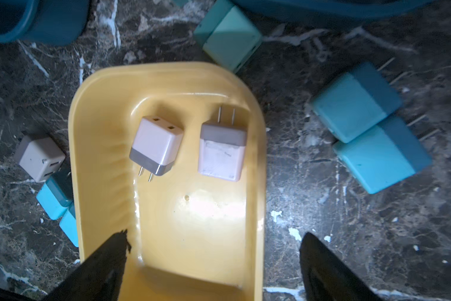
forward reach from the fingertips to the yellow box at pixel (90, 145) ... 4.0 inches.
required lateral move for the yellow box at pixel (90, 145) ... Left.
